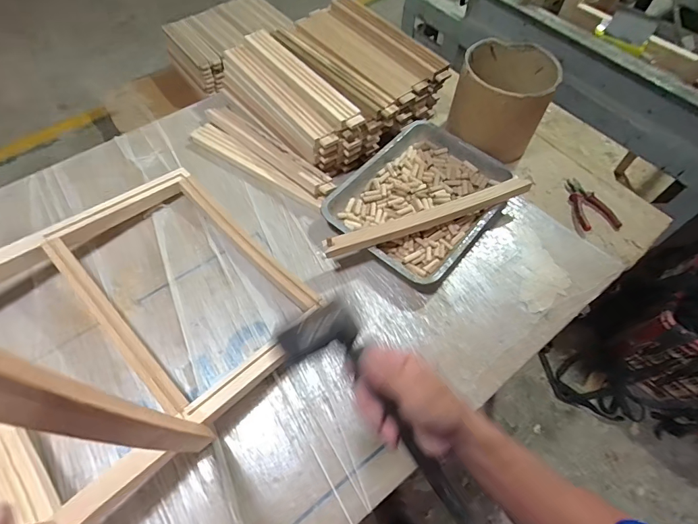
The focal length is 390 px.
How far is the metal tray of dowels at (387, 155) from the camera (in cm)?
88.1
